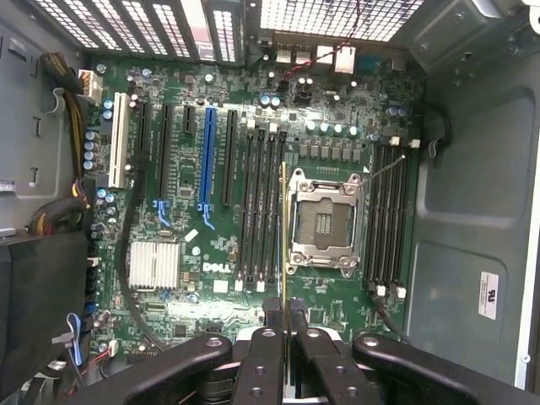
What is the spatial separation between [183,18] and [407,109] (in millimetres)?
223

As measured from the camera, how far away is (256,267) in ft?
1.049

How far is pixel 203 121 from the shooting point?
316 mm

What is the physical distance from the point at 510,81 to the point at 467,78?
0.161ft

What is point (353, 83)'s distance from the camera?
0.313 m

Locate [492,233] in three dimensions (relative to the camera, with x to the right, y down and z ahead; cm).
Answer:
(15.5, 1.8, 22.8)

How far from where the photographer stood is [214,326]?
1.058 ft

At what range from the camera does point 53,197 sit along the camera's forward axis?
27.8 cm

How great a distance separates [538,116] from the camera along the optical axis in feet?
0.626

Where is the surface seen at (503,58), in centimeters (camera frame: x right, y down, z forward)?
(16.0, -10.1, 22.4)

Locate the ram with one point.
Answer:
(285, 244)

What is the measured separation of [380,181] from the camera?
32.8 cm

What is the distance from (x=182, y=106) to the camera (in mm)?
315

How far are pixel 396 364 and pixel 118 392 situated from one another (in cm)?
7.1

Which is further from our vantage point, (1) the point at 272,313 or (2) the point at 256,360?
(1) the point at 272,313

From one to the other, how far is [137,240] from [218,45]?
191 millimetres

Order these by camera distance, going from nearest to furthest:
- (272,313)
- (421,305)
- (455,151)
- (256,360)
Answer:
(256,360)
(272,313)
(455,151)
(421,305)

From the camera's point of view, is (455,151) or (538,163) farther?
(455,151)

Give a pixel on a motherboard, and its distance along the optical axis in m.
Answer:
(324,296), 0.329 m
